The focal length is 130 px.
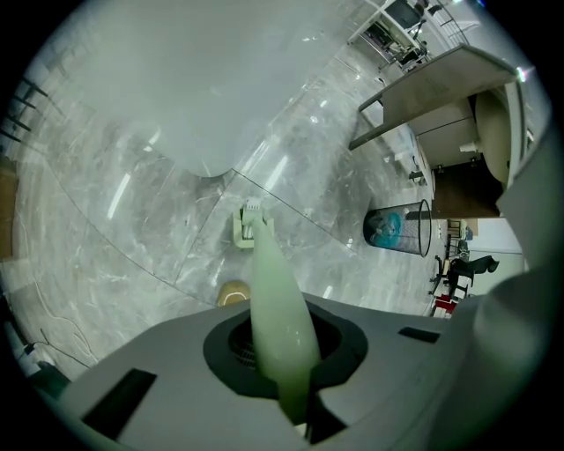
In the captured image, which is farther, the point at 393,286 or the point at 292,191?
the point at 393,286

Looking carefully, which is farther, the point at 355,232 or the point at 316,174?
the point at 355,232

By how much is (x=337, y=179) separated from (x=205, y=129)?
519 mm

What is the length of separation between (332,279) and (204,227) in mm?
523

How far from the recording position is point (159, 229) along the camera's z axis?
1.003 ft

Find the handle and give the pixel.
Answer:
[278, 317]

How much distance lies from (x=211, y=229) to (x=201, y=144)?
0.769 ft

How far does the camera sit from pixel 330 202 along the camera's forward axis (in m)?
0.518

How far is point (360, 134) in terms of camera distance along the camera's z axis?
2.013ft

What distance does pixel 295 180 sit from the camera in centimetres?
45.9

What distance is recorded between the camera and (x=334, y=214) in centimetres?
52.5

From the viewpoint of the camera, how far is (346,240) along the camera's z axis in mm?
554

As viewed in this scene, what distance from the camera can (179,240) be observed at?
32.8 cm

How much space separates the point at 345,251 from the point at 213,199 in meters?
0.548

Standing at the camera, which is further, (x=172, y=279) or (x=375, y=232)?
(x=375, y=232)

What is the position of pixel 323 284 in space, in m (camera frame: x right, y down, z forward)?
(0.171, 0.241, 0.511)

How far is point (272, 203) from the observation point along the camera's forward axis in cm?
42.9

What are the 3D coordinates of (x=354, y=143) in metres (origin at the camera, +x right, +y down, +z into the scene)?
(0.343, -0.398, 0.527)
